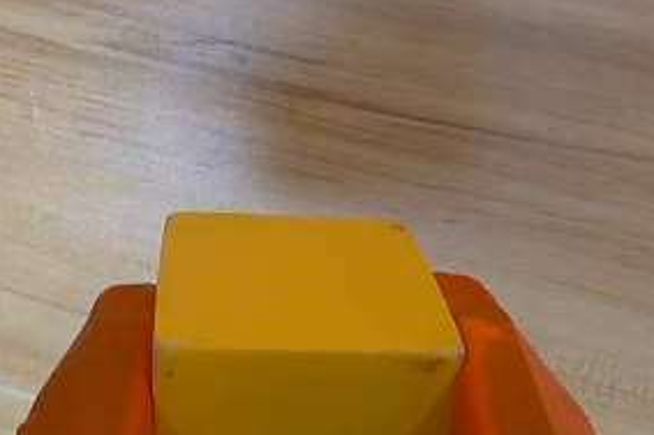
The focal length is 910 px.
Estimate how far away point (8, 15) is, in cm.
20.4
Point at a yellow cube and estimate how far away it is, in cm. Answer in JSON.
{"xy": [306, 332], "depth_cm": 11.7}
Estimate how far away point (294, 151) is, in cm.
20.9
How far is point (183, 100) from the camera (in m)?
0.21
